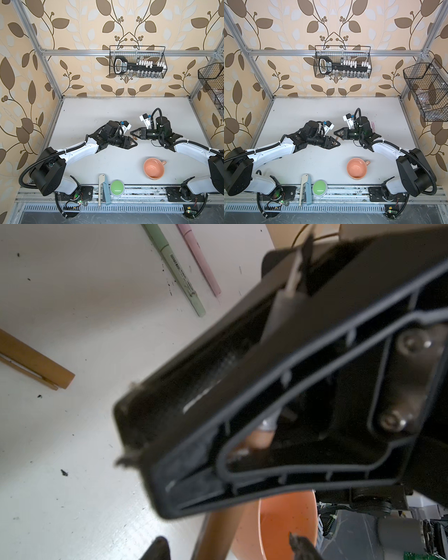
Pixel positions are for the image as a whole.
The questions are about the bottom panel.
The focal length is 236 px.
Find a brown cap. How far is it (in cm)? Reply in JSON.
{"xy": [23, 355], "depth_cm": 16.2}
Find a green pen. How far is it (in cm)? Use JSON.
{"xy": [167, 260], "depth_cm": 27.7}
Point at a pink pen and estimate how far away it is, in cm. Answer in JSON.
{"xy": [193, 249], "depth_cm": 31.1}
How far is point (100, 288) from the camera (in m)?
0.219
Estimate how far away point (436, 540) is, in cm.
62.5
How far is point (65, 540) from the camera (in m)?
0.170
